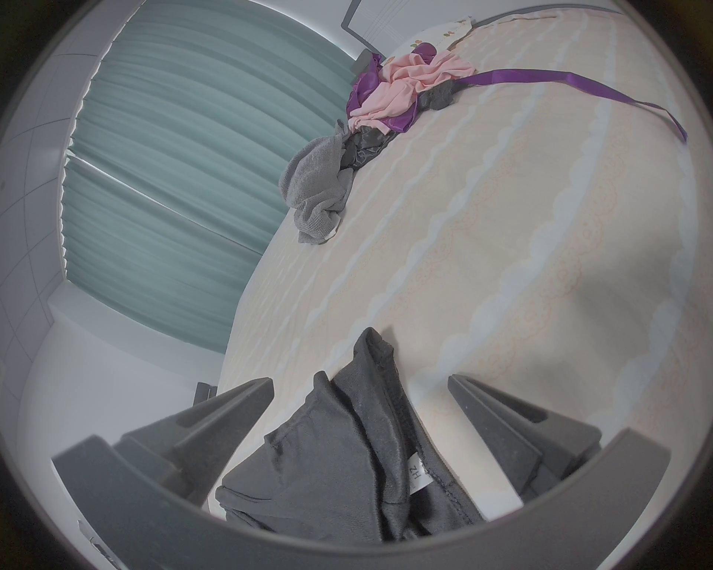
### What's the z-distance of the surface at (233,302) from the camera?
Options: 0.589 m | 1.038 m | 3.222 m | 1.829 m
1.829 m

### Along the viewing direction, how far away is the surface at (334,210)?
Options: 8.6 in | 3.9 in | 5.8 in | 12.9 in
12.9 in

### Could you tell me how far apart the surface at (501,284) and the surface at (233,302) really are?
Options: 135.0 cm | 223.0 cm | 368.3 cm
223.0 cm

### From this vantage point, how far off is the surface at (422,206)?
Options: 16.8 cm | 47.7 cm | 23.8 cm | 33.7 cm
16.8 cm

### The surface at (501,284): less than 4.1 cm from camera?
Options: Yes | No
No

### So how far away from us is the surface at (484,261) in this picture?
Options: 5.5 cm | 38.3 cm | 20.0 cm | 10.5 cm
10.5 cm

